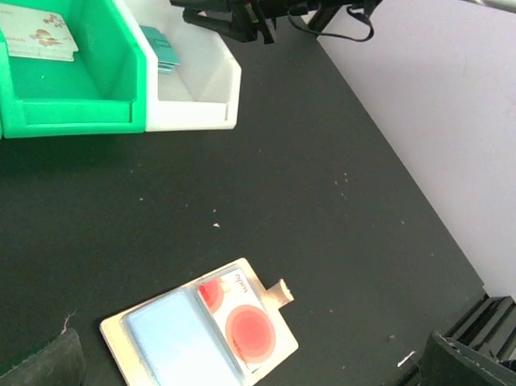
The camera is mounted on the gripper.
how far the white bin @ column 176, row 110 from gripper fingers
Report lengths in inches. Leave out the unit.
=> 12.8
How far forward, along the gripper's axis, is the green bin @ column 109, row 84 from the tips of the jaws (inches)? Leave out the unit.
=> 12.3
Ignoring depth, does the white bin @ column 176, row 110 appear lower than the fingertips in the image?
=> no
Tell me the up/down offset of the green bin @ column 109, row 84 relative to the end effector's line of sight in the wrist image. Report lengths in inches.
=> 1.7 up
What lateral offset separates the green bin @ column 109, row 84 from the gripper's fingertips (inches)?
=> 5.7 left
